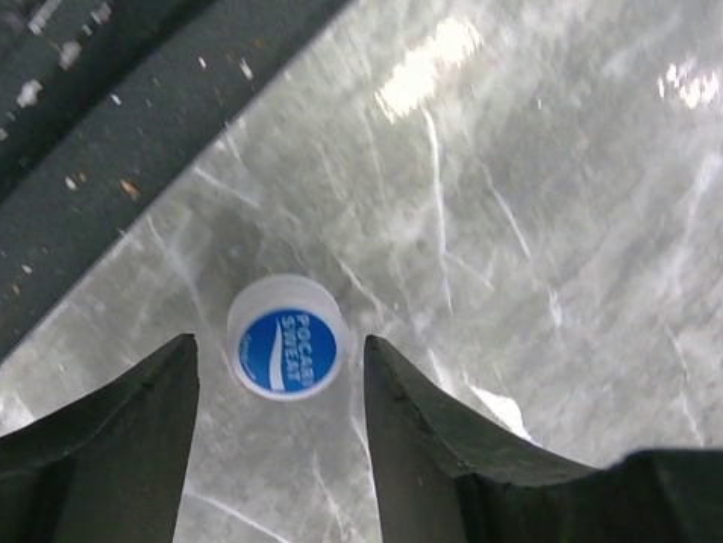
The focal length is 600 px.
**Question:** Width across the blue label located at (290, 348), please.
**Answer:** 0.023 metres.

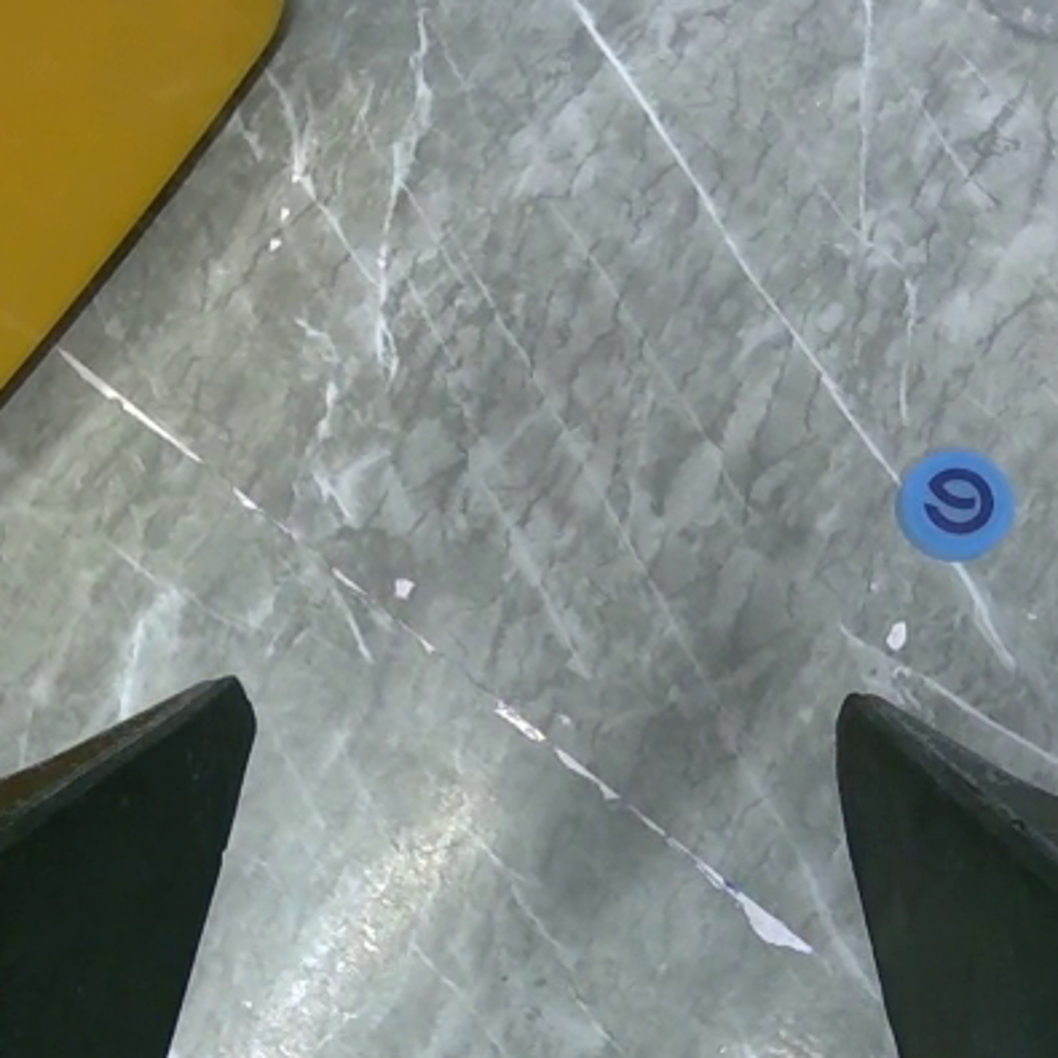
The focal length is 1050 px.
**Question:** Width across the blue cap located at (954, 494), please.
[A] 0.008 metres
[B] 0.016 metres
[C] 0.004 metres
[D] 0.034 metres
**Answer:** D

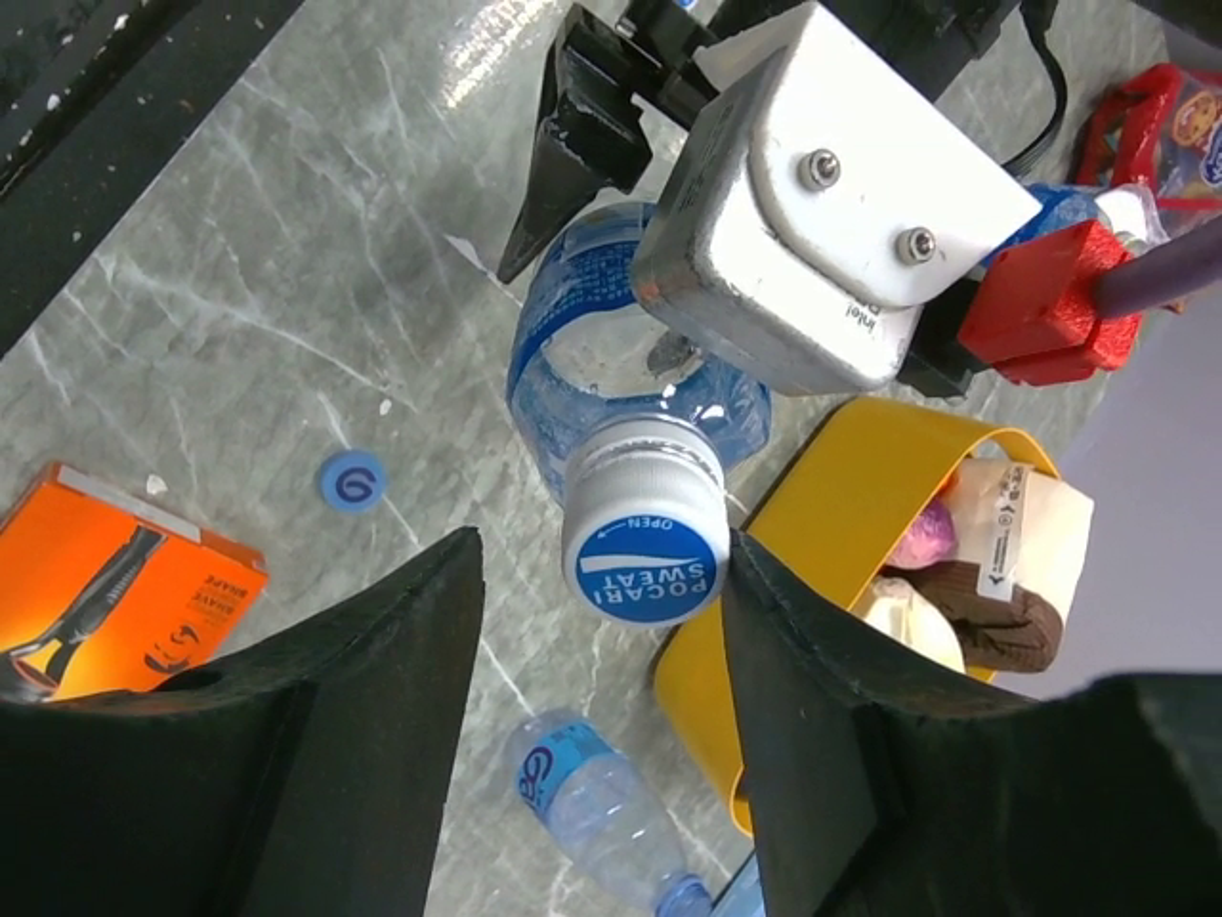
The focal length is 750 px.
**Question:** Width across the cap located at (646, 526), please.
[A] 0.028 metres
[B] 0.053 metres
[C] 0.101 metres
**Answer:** A

